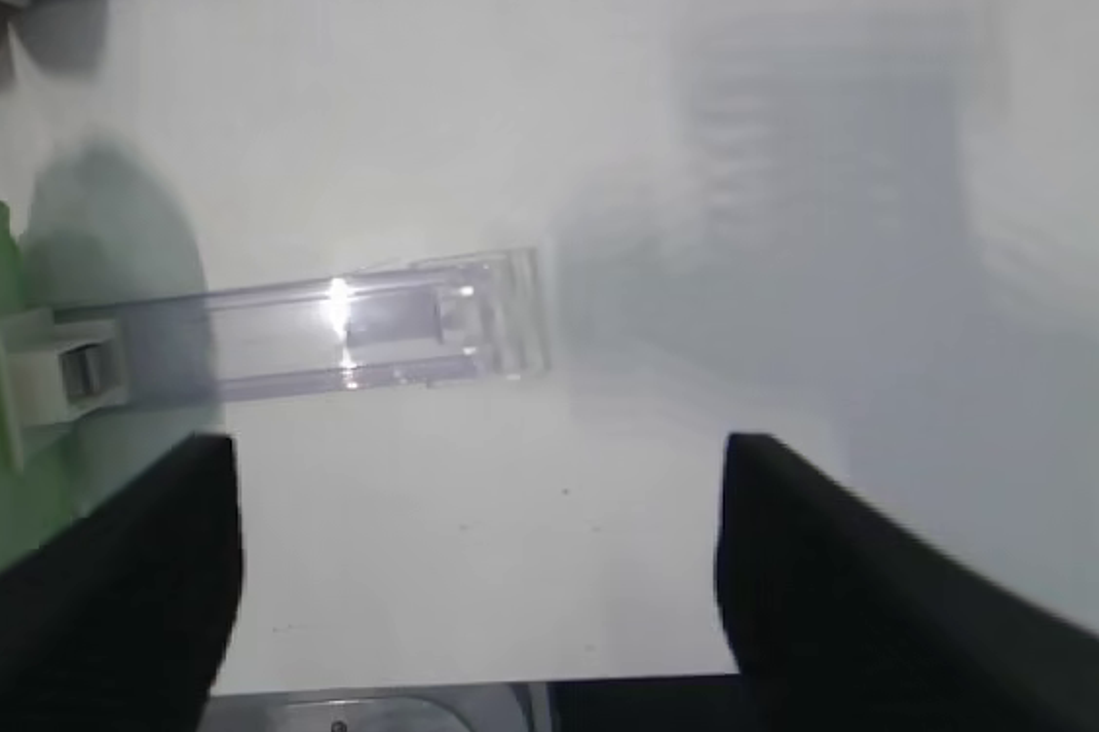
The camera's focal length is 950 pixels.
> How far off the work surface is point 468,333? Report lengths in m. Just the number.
0.00
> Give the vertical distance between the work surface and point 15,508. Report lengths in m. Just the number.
0.06
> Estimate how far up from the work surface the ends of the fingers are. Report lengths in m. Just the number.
0.16
